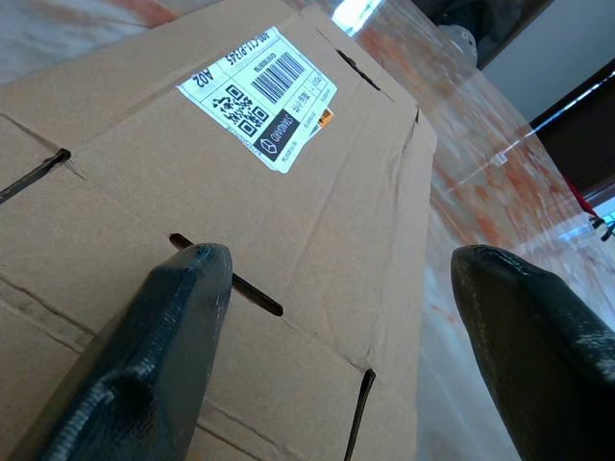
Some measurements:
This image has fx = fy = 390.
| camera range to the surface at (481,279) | 8.4 centimeters. |
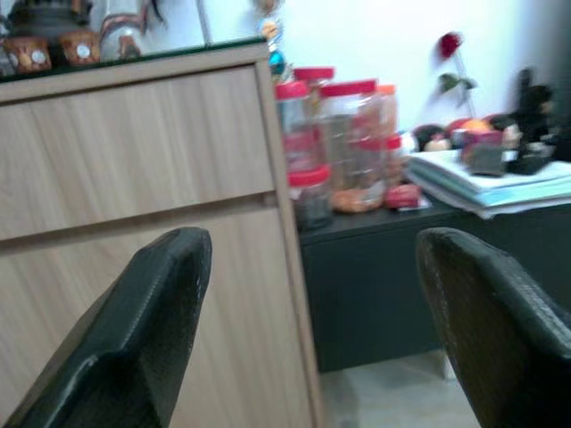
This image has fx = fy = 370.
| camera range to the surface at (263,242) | 47.1 centimeters. |
